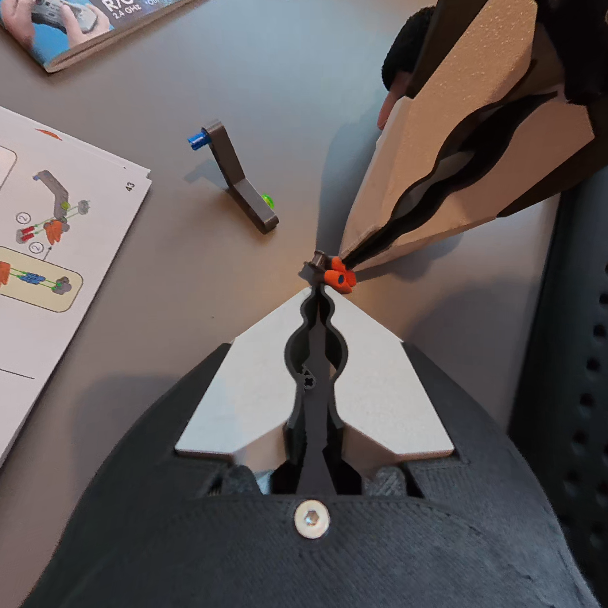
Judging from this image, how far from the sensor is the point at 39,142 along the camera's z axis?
0.138 metres

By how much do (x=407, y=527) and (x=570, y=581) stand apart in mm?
26

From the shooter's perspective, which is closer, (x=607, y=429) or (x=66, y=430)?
(x=66, y=430)

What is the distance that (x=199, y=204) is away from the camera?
0.495ft

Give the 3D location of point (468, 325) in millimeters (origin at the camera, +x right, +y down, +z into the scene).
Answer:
(101, 14, 173)

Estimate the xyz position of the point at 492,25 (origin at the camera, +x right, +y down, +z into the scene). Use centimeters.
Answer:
(6.0, -8.8, 9.3)

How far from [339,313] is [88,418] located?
11.6 centimetres

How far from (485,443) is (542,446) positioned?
0.138 meters

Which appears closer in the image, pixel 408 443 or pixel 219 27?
pixel 408 443

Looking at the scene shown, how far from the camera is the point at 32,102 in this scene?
0.142 metres

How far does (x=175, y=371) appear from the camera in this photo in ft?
0.454

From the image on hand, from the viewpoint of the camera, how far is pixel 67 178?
0.455 feet

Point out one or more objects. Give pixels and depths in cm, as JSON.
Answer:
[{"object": "bent grey beam", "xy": [236, 188], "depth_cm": 14.8}, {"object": "grey table", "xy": [198, 78], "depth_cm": 15.9}, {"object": "dark perforated panel", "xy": [596, 343], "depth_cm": 16.5}, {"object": "dark grey connector", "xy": [313, 265], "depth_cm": 15.3}]

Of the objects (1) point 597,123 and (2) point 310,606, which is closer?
(2) point 310,606

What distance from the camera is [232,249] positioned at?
151 millimetres

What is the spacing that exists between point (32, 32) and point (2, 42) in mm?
15

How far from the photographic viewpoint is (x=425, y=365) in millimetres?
84

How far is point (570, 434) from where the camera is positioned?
15.3cm
